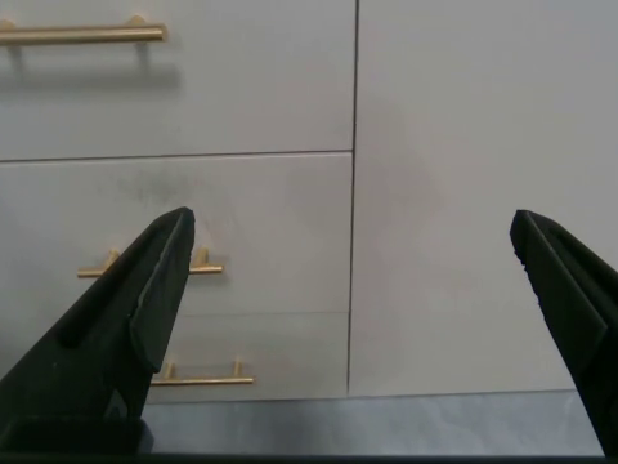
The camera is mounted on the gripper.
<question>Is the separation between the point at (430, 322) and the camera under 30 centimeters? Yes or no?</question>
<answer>no</answer>
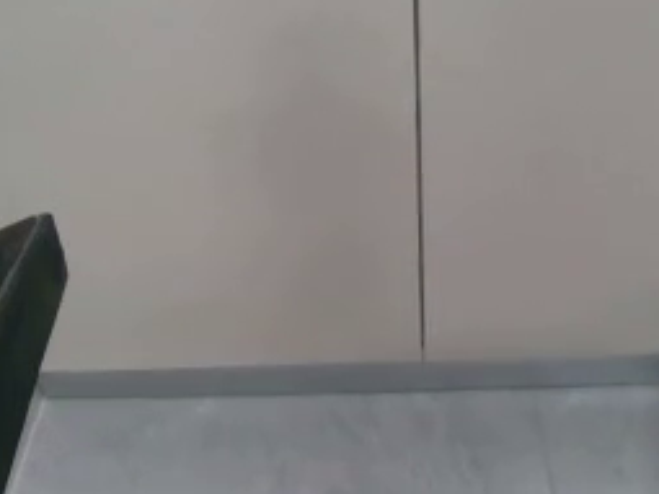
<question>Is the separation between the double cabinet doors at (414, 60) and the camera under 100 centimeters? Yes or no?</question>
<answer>yes</answer>
